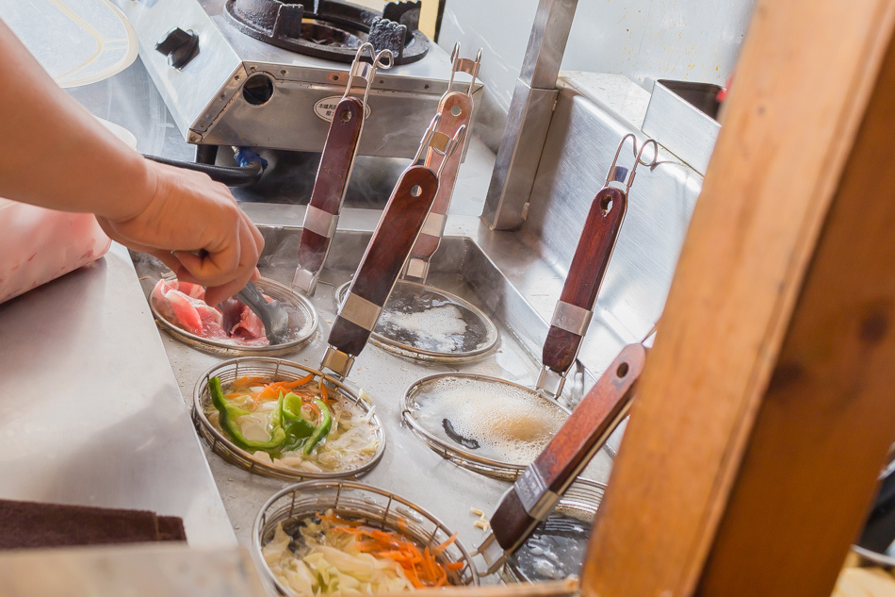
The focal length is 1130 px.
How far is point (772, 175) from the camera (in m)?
0.409
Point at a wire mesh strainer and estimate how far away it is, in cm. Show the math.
Location: (363, 511)
Opposite edges: (263, 505), (468, 553)
Size in the image = sqrt((468 - 263)^2 + (553 - 505)^2) = 211 px
Physical size: about 13.5 cm
Distance = focal length * physical size / size in the image = 1130 * 13.5 / 211 = 72.3 cm
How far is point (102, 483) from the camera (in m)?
0.637
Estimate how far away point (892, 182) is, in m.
0.406
